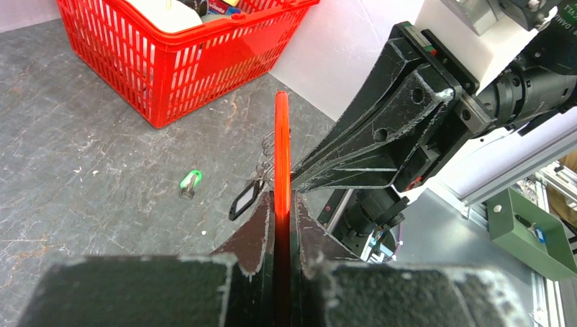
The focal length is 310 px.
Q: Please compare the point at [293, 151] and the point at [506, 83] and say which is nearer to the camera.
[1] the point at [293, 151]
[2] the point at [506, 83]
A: [2]
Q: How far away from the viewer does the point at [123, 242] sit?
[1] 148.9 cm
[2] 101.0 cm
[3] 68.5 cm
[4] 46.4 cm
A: [4]
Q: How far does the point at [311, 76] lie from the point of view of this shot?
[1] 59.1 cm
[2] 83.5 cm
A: [2]
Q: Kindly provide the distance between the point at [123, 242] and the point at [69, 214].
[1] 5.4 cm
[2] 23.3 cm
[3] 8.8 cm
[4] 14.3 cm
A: [3]
